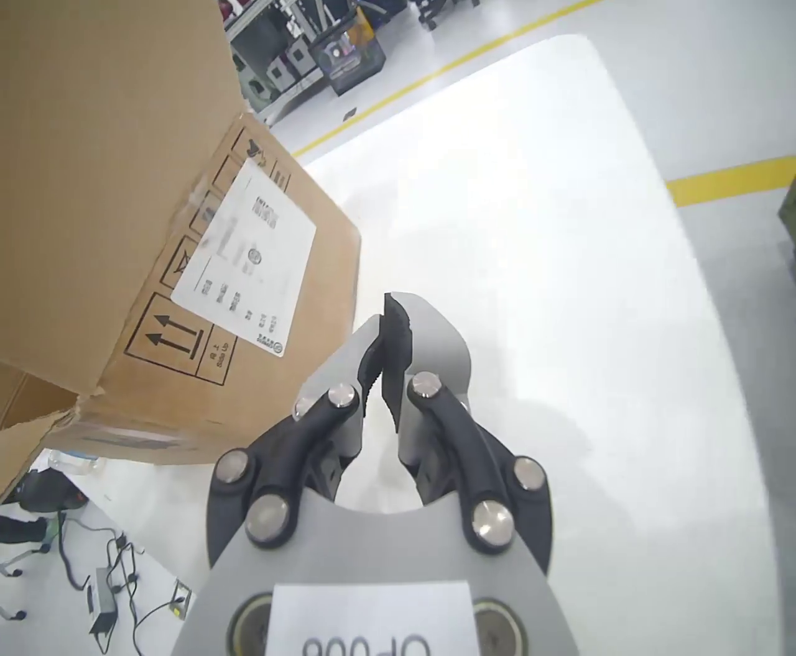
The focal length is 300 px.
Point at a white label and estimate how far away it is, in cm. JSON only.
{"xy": [241, 279], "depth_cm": 18.2}
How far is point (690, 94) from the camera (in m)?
0.84
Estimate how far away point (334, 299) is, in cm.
25.7
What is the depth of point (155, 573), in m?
1.20
